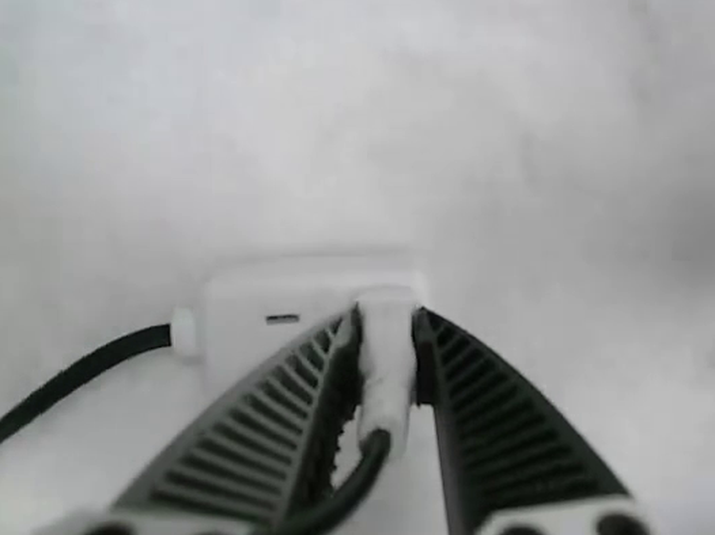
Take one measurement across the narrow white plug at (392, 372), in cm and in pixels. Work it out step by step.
Physical span ≈ 1.0 cm
Edges: (362, 372), (415, 372)
Span in the image = 415 - 362 = 53 px
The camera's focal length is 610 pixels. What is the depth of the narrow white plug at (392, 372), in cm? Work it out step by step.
Depth = focal length · physical span / span in the image = 610 · 1.0 / 53 = 11.5 cm
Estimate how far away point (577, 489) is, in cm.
8.4
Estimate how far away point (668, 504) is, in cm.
16.6
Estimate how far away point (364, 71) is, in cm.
13.9
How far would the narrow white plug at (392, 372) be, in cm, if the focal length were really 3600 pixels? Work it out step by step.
Depth = focal length · physical span / span in the image = 3600 · 1.0 / 53 = 67.9 cm
